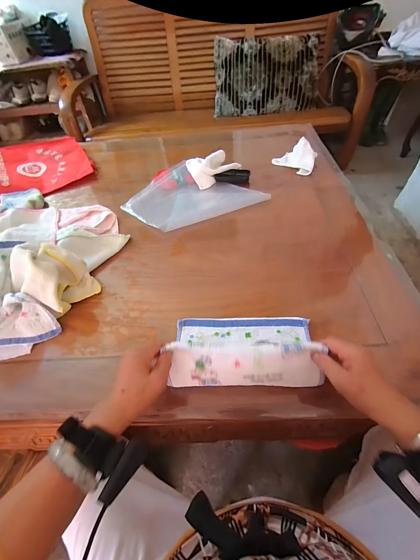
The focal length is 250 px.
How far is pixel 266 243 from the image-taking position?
63.7cm

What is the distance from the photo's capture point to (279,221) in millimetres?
676

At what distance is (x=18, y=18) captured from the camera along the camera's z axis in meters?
1.461

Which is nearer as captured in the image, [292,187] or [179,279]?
[179,279]

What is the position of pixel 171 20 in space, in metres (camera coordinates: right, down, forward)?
(-0.223, -1.509, 1.465)

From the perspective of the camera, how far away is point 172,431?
54.9 cm

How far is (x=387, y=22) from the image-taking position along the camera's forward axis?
4.353 ft

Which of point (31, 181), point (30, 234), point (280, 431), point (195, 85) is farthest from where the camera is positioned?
point (195, 85)

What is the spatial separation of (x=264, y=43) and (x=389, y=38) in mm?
655

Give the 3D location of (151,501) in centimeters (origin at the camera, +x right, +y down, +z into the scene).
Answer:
(-9.8, 36.9, 41.9)

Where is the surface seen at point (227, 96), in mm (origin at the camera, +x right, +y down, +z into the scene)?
(106, -1098, 1504)

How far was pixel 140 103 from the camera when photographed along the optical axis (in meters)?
1.722

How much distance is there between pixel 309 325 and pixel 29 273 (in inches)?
21.44

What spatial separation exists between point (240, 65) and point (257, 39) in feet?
0.477

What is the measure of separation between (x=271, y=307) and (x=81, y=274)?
17.04 inches

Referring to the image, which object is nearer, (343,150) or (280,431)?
(280,431)

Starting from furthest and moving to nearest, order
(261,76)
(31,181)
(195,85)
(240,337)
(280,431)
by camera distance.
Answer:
(195,85), (261,76), (31,181), (280,431), (240,337)

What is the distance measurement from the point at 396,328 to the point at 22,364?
74.0cm

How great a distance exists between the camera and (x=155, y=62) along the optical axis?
5.226 feet

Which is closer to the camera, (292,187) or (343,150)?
(292,187)

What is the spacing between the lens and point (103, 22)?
1.501m

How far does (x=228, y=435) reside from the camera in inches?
21.28

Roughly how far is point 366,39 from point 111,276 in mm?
1907
